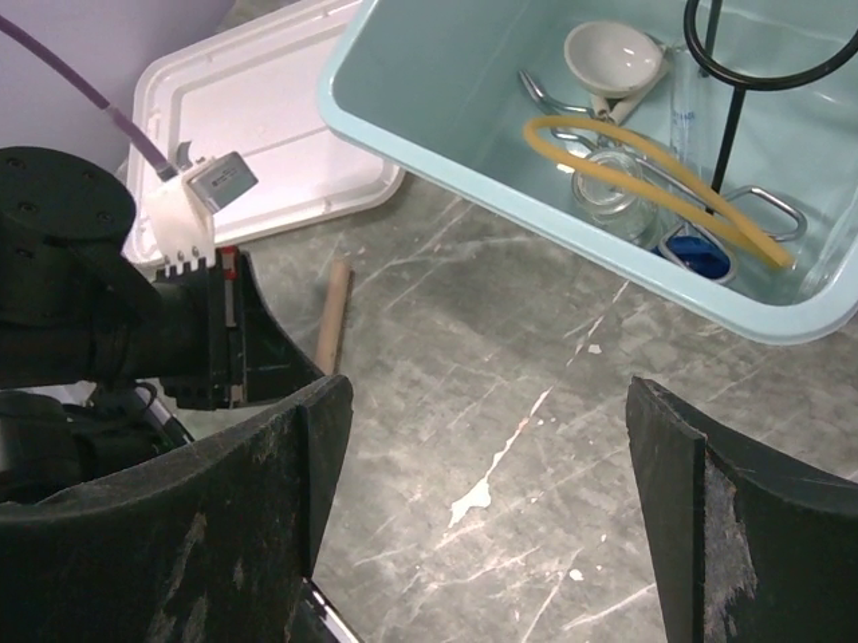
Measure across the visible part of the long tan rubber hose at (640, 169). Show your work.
True size: about 15.2 cm
Edges: (534, 118), (758, 226)
Size in pixels = sqrt((758 - 534)^2 + (226 - 118)^2) = 249 px
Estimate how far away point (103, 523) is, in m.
0.060
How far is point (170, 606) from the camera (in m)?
0.072
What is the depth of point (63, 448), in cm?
38.3
